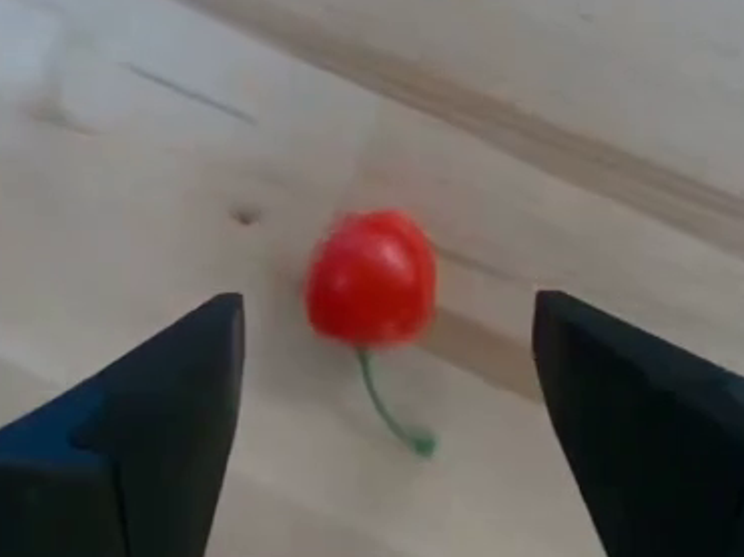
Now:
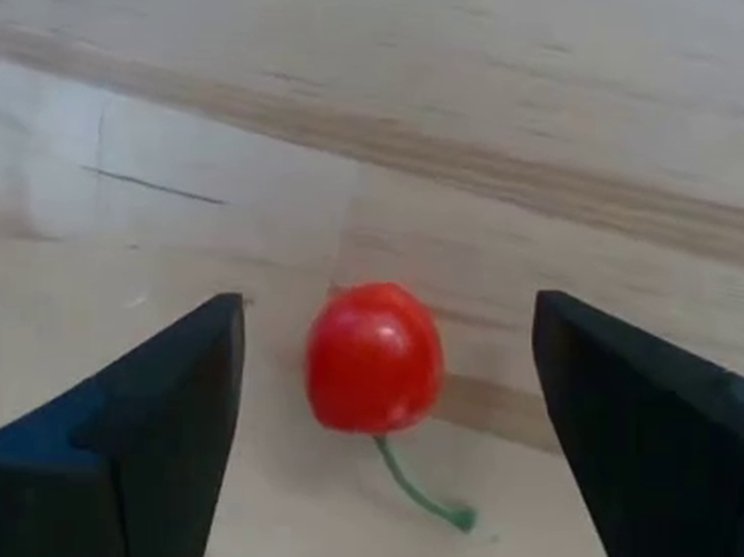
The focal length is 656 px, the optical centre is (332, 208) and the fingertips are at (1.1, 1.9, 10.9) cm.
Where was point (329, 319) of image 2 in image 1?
[336, 239]
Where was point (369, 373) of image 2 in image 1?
[367, 292]
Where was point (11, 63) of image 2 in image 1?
out of view
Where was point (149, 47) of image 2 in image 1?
out of view
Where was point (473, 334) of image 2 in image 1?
[462, 272]
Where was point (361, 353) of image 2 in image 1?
[362, 272]
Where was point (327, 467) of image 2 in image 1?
[311, 384]
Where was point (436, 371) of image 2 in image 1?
[427, 299]
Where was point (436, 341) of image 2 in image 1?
[431, 271]
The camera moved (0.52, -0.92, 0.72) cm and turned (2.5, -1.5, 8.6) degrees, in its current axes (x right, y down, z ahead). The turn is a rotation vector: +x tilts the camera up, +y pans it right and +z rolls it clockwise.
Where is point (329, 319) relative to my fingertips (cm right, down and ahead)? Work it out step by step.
In image 1: (336, 239)
Lens distortion: small
Corrected for the turn = (336, 239) rotated by (-2.5, 1.5, -8.6) degrees = (360, 265)
Parallax in y = 265 - 319 = -54 px
Pixels from centre = 265 - 208 = 57 px
Depth = (focal length · move down - pixels from centre · move ahead) / parallax = (656 · (-0.92) - 57 · 0.72) / (-54) = (-603.52 - 41.04) / (-54) = -644.56 / (-54) = 11.9 cm
Right of the camera = (x - centre x) · depth / focal length = (329 - 332) · 11.9 / 656 = -0.1 cm
Down from the camera = (y - centre y) · depth / focal length = (319 - 208) · 11.9 / 656 = 2.0 cm
Offset = (right, down, depth) - fingertips = (-0.1, 2.0, 11.9) - (1.1, 1.9, 10.9) = (-1.2, 0.1, 1.0) cm
Between the fingers? maybe
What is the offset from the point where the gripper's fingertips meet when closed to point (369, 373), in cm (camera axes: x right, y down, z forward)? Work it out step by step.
In image 1: (367, 292)
Lens distortion: small
Corrected for the turn = (367, 292) rotated by (-2.5, 1.5, -8.6) degrees = (399, 314)
Parallax in y = 314 - 373 = -59 px
Pixels from centre = 314 - 208 = 106 px
Depth = (focal length · move down - pixels from centre · move ahead) / parallax = (656 · (-0.92) - 106 · 0.72) / (-59) = (-603.52 - 76.32) / (-59) = -679.84 / (-59) = 11.5 cm
Right of the camera = (x - centre x) · depth / focal length = (369 - 332) · 11.5 / 656 = 0.6 cm
Down from the camera = (y - centre y) · depth / focal length = (373 - 208) · 11.5 / 656 = 2.9 cm
Offset = (right, down, depth) - fingertips = (0.6, 2.9, 11.5) - (1.1, 1.9, 10.9) = (-0.5, 1.0, 0.6) cm
Between the fingers? maybe
